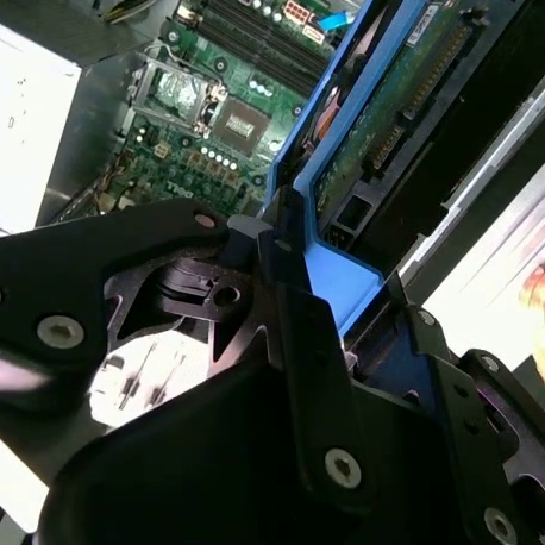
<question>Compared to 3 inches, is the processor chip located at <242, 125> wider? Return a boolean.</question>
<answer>false</answer>
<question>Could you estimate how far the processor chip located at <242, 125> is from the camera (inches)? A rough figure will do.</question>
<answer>~16 inches</answer>
